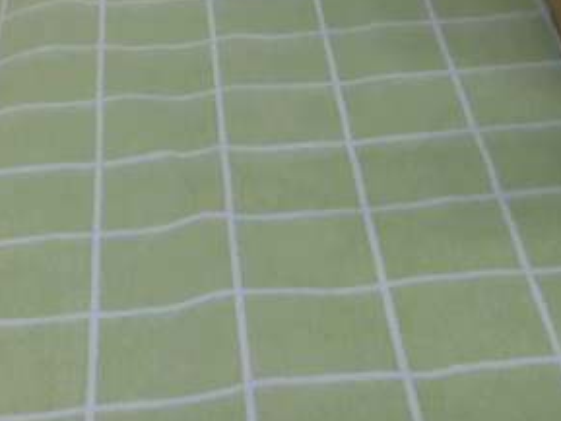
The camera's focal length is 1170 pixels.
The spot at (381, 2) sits 0.524 m from the camera.
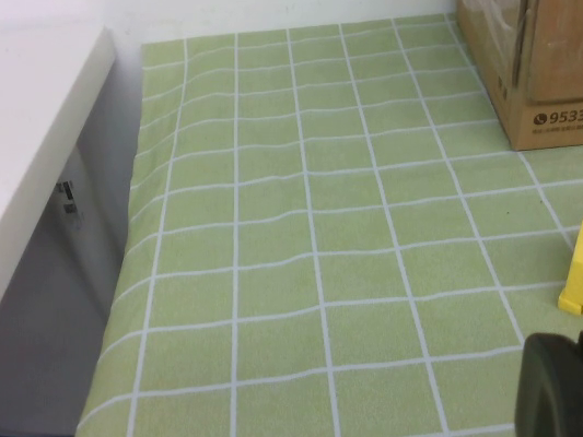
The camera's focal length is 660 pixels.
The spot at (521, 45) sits 0.397 m from the camera.
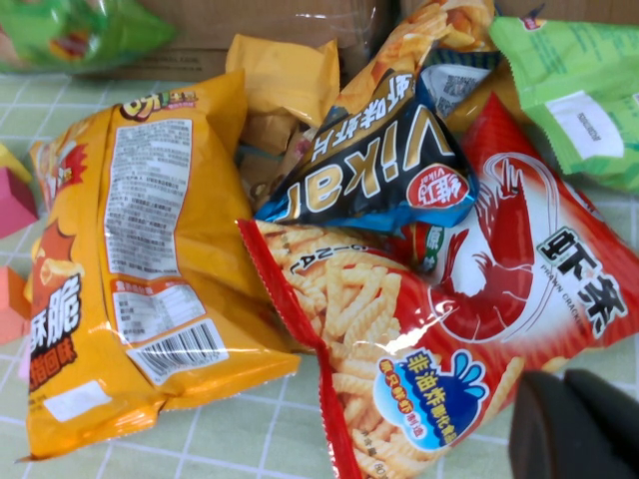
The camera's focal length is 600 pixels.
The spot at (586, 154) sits 0.281 m from the camera.
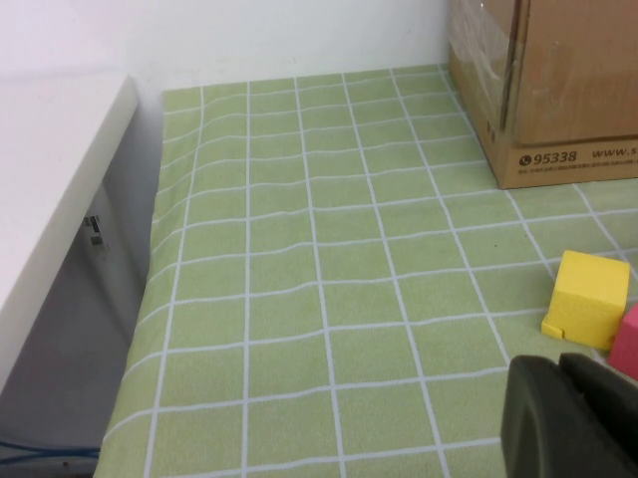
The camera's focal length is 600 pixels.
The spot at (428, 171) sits 0.475 m from the camera.
